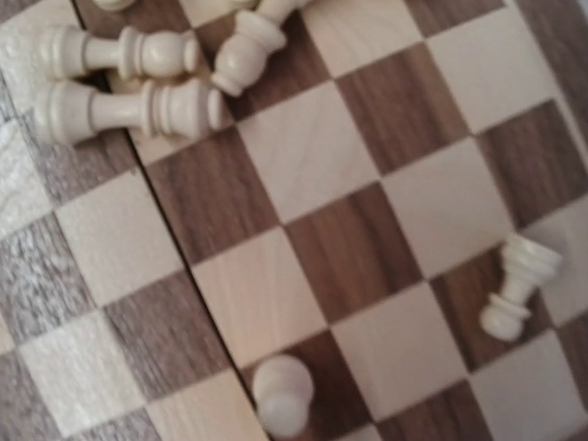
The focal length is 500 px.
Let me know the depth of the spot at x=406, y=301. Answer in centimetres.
13.6 cm
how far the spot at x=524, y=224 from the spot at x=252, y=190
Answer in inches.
3.1 in
